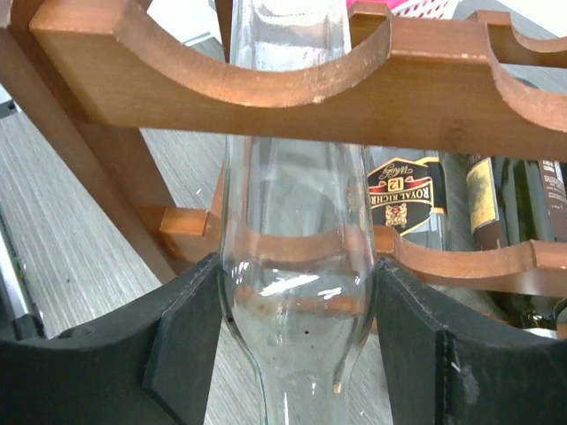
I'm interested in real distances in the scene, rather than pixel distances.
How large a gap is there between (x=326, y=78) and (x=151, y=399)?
94 millimetres

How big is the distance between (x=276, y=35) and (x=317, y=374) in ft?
0.417

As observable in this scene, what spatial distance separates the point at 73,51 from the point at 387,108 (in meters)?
0.089

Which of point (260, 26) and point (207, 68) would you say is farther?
point (260, 26)

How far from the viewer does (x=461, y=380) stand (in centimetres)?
6.4

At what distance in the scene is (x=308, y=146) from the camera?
0.441ft

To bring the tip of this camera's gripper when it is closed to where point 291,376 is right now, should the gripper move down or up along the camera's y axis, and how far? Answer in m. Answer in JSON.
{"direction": "down", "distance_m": 0.033}

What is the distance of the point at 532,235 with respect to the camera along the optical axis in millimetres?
269

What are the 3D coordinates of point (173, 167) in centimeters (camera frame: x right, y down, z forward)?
(-11.5, -4.7, 40.8)

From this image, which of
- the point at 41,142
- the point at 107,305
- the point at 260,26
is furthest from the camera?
the point at 41,142

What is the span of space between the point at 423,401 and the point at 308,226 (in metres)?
0.062

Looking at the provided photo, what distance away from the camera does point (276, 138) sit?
0.128 m

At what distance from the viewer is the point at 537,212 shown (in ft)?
0.903

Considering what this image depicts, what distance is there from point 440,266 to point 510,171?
0.152 m

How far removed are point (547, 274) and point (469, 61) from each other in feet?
0.460

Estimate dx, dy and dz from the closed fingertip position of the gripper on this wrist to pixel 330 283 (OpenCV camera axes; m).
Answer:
(0.009, 0.003, -0.028)

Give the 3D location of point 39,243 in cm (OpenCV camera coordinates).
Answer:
(-22.5, 2.8, 36.5)

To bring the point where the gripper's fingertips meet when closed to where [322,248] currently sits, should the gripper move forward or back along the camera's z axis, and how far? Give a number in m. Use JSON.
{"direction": "back", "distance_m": 0.024}

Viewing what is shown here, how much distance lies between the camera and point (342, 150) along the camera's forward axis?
0.448 feet

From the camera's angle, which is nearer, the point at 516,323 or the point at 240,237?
the point at 240,237

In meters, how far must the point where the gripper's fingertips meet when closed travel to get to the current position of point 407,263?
0.075

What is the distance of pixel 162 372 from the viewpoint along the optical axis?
0.086 metres

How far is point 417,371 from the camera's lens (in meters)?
0.089

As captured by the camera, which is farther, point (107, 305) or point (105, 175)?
point (107, 305)

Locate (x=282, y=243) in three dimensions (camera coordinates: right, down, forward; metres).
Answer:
(0.000, 0.010, 0.126)

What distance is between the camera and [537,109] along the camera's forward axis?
10.9 centimetres

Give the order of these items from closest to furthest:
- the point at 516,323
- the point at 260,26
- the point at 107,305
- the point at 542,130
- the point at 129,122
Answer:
the point at 542,130, the point at 129,122, the point at 260,26, the point at 516,323, the point at 107,305
